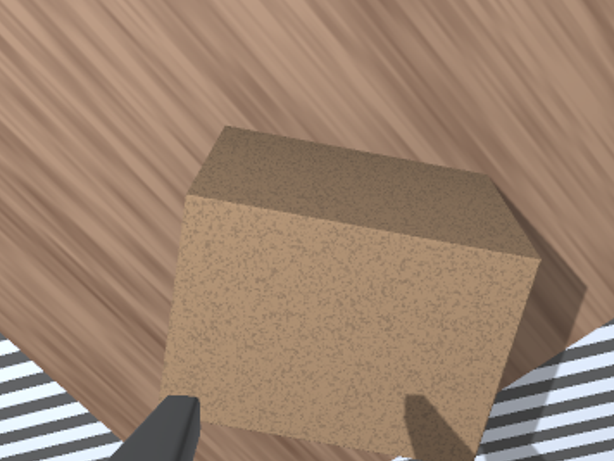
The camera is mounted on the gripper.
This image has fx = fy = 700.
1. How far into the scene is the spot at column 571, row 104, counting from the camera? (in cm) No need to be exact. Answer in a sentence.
The spot at column 571, row 104 has a depth from the camera of 28 centimeters.
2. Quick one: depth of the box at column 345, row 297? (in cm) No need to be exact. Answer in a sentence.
The photo places the box at column 345, row 297 at a depth of 22 centimeters.
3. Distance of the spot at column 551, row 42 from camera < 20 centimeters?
No
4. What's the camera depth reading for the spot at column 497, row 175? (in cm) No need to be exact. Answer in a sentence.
The spot at column 497, row 175 sits 29 centimeters from the camera.
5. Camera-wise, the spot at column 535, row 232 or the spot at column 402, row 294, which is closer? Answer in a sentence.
Of the spot at column 535, row 232 and the spot at column 402, row 294, the lower depth value goes to the spot at column 402, row 294.
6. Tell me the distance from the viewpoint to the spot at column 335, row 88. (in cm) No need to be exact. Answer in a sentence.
The camera is separated from the spot at column 335, row 88 by 28 centimeters.
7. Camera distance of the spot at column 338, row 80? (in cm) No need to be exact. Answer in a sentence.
The photo places the spot at column 338, row 80 at a depth of 28 centimeters.
